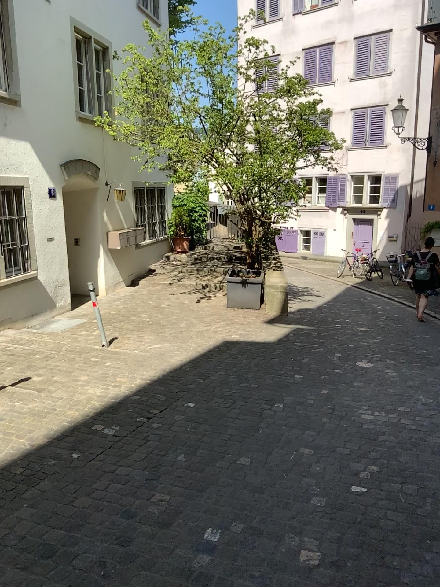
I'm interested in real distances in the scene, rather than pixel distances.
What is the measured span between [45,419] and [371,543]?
2625mm

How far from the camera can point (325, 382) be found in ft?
16.0

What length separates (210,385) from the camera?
4.82 metres

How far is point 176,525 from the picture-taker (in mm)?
2512

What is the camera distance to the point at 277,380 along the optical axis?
195 inches

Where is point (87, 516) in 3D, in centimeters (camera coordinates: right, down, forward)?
(-71, 119, 259)

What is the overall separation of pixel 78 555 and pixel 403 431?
99.2 inches

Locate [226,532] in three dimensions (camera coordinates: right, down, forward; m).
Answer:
(0.03, 1.21, 2.45)

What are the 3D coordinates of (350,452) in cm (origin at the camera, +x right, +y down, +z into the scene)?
(90, 110, 337)

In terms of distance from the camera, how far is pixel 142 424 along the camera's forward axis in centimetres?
384

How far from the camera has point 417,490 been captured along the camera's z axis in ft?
9.37

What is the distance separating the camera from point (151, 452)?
11.0ft

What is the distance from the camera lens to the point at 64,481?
2945 mm

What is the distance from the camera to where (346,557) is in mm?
2268

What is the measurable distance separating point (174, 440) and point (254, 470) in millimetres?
711
